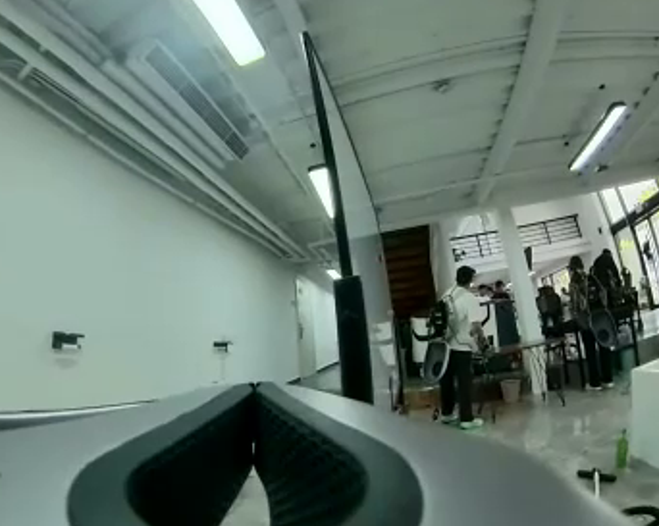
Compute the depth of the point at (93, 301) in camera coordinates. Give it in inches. 55.5 inches from the camera.
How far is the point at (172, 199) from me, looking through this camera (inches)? Roughly 90.8 inches from the viewpoint.
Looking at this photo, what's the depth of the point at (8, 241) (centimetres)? I'd estimate 91.8 centimetres.
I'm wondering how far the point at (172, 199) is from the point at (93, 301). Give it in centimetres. That's roughly 122.6 centimetres.
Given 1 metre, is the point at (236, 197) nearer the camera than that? No.
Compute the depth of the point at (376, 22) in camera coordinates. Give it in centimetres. Looks like 143.7 centimetres.
